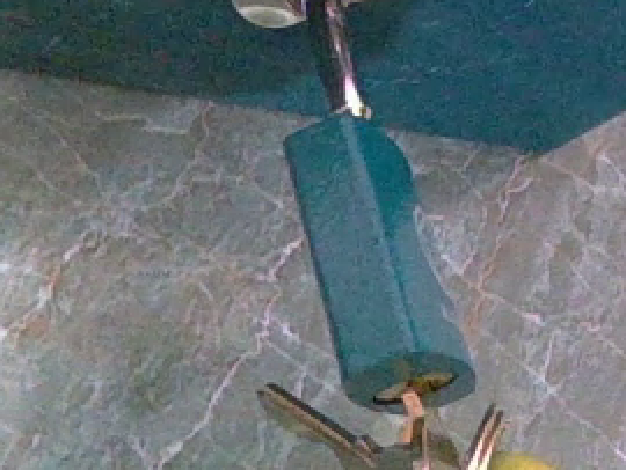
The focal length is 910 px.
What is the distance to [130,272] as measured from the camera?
0.419 feet

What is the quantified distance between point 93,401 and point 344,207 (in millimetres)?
53

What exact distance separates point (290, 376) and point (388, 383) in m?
0.054

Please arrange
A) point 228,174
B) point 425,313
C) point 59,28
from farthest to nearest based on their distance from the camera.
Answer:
point 228,174
point 59,28
point 425,313

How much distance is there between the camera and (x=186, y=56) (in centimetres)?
12.7

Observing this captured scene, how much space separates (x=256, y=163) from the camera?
0.143 meters

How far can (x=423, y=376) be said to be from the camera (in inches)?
3.24

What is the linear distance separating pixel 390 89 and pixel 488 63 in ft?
0.052

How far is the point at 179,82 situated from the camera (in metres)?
0.135

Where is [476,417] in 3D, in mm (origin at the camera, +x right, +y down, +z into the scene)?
(27, 30, 148)

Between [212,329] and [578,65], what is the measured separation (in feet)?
0.220

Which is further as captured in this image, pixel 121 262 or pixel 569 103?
pixel 569 103

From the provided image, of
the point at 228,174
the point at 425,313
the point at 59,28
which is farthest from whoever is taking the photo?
the point at 228,174

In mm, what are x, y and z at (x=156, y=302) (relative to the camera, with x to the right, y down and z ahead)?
(-21, 9, 128)

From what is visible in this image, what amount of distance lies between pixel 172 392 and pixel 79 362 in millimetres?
13

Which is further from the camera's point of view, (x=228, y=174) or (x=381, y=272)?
(x=228, y=174)

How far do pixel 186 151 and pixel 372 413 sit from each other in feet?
0.157

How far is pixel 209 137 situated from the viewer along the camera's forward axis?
0.140 metres

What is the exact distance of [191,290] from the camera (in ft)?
0.431

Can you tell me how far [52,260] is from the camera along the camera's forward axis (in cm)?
12.3

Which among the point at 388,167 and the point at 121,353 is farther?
the point at 121,353

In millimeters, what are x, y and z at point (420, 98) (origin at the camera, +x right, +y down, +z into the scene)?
(17, -22, 144)

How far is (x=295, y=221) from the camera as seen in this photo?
0.468 ft
